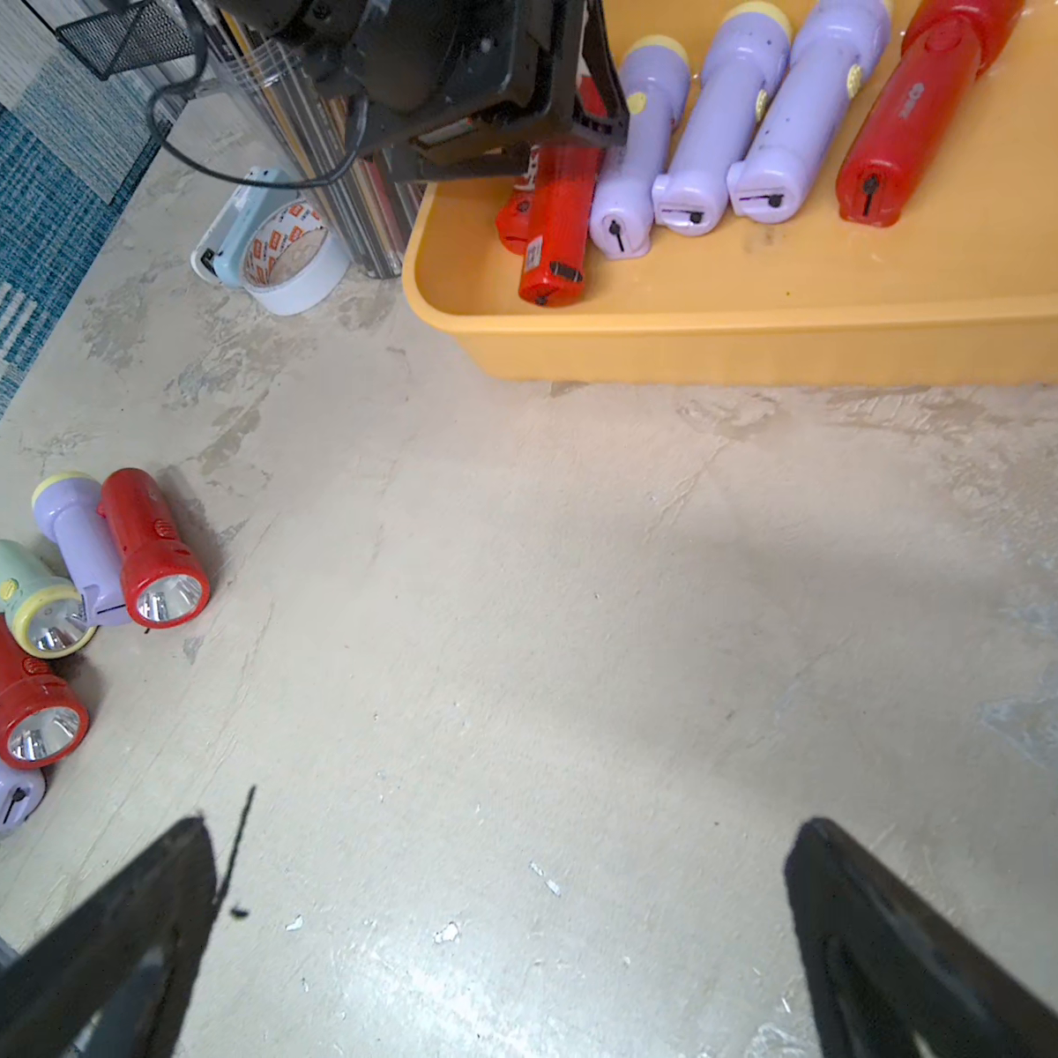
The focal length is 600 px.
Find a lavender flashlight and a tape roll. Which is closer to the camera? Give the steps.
Lavender flashlight: at (757, 196), depth ≈ 31.7 cm
Tape roll: at (287, 240), depth ≈ 50.1 cm
Comparison: 31.7 < 50.1
Closer: lavender flashlight
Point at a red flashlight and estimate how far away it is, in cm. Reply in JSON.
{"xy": [164, 582], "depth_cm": 37.1}
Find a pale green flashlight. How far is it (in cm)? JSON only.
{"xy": [40, 600], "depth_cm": 38.8}
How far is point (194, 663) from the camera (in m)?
0.373
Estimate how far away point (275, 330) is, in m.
0.472
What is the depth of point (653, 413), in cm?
31.9
